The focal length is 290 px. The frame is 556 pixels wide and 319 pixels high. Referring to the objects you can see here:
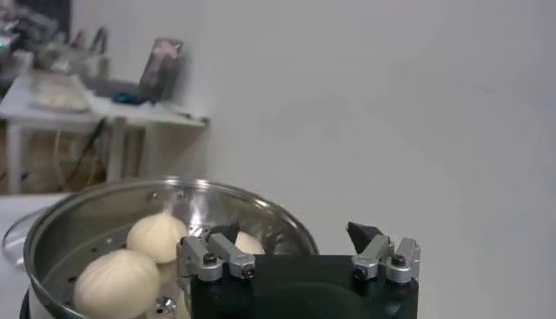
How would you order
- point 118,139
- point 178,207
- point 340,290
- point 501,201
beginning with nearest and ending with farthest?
point 340,290
point 501,201
point 178,207
point 118,139

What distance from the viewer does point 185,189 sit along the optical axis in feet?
1.484

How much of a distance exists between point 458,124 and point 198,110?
0.898 meters

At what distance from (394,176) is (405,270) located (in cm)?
37.1

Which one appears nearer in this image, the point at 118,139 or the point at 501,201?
the point at 501,201

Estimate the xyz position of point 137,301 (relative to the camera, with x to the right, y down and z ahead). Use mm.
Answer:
(-140, 137, 274)

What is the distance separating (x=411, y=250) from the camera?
0.163m

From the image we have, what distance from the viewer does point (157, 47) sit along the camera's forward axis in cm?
120.7

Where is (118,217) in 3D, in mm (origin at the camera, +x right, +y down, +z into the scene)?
(-227, 79, 395)

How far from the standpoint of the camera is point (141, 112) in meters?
0.907

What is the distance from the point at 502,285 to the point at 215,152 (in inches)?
32.04

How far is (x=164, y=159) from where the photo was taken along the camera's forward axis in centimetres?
131.8

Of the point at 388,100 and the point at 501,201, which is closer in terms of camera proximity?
the point at 501,201

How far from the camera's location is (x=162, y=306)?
0.299 m

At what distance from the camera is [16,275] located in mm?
459

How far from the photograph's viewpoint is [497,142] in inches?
15.01

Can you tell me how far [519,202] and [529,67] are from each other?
6.84 inches

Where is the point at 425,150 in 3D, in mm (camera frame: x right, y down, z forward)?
(231, -17, 454)

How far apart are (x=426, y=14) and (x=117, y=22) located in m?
1.907

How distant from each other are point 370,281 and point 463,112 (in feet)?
1.223

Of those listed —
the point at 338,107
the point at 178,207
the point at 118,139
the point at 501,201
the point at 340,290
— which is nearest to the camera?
the point at 340,290

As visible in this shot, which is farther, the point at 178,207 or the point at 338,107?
the point at 338,107

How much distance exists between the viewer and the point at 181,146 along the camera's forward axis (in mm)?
1190
